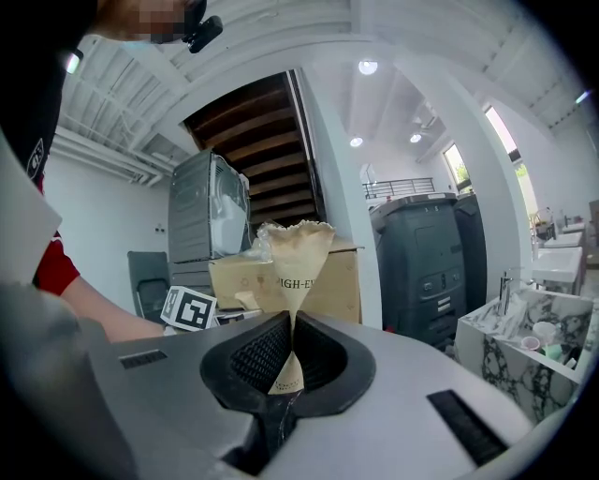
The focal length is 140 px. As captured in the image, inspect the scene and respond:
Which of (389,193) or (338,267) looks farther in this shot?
(389,193)

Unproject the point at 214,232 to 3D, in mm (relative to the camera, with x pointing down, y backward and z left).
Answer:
(-44, -828, 537)

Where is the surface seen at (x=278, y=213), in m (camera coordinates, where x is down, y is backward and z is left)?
(-0.425, -2.229, 0.327)

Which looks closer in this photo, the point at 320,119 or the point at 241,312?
the point at 241,312

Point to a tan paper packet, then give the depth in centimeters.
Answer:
(298,258), 10.3 centimeters

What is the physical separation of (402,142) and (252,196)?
5191mm

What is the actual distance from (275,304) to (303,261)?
369mm

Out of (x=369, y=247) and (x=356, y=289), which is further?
(x=369, y=247)

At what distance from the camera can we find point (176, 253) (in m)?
0.847

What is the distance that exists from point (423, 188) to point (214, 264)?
576.8 cm

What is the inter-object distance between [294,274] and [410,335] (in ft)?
3.080

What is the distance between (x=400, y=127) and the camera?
3.076 metres

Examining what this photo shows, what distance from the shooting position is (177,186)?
88.6 centimetres

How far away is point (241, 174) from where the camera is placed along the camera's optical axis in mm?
1244

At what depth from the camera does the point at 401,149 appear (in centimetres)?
391.2

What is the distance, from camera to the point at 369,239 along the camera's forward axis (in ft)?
1.908

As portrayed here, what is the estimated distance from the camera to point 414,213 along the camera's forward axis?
0.640 metres

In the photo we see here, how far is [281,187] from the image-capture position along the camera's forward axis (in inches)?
74.38
